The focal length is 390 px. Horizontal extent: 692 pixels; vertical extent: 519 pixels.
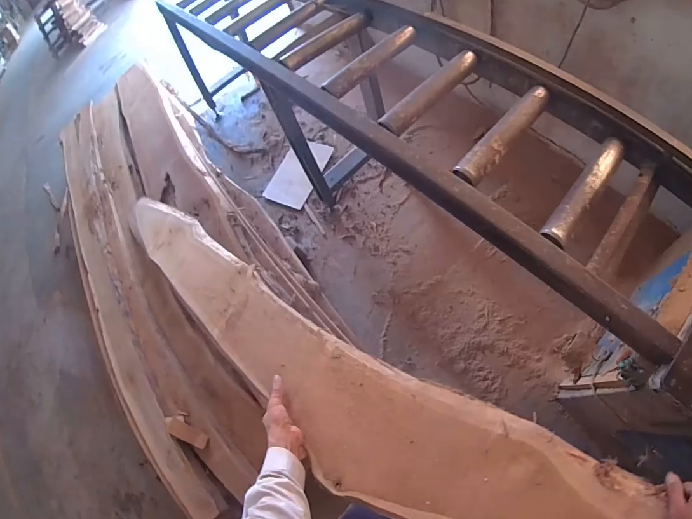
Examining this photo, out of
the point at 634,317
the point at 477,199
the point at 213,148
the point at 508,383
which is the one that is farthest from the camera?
the point at 213,148

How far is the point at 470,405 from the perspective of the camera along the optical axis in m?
0.567

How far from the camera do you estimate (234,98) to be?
2606 mm

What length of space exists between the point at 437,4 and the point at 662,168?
1.271m

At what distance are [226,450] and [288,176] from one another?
1386 millimetres

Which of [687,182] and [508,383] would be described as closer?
[687,182]

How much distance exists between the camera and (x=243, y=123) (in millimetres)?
2459

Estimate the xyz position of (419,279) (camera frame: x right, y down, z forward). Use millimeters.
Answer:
(311, 85, 1638)

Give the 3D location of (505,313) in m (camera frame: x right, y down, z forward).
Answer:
(0.634, 0.223, 1.462)

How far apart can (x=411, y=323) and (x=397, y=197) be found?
1.989 feet

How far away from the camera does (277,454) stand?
60.1 centimetres

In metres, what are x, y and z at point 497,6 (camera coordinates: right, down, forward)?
(0.530, -0.981, 1.184)

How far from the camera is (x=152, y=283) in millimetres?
1693

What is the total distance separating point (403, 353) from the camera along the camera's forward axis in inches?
59.91

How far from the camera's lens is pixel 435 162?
1956mm

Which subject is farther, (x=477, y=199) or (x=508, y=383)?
(x=508, y=383)

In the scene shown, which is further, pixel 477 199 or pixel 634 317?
pixel 477 199

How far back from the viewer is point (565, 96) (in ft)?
2.303

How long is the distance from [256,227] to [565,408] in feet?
4.908

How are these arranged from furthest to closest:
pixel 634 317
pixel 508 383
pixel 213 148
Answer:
pixel 213 148 > pixel 508 383 > pixel 634 317

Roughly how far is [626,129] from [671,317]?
407 mm

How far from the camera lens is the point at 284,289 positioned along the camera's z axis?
4.774 ft

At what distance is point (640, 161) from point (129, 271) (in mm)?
2081
